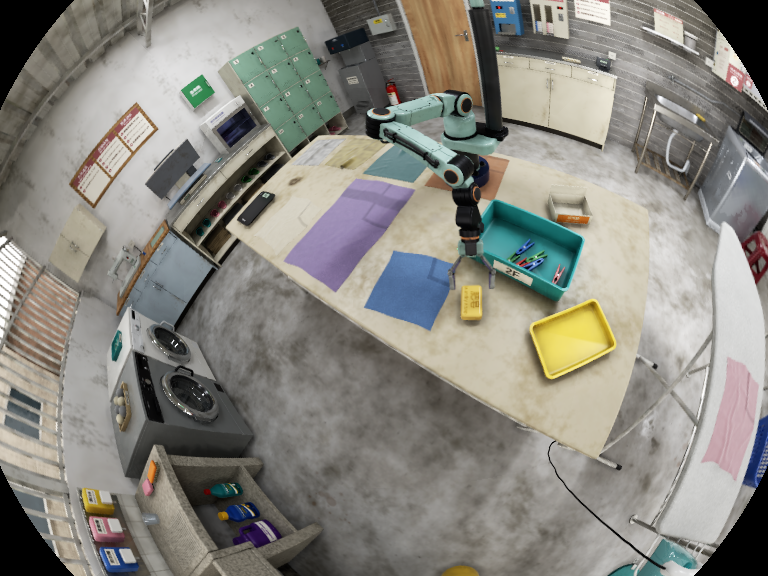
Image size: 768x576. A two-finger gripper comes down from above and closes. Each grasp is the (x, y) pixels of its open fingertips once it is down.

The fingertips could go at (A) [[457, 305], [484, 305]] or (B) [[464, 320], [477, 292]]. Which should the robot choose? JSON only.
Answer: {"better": "A", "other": "finger_hits_object"}

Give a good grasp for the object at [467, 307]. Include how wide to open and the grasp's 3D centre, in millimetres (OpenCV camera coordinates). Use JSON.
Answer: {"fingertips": [[456, 305], [485, 304]], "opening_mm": 70, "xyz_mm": [213, 42, 599]}

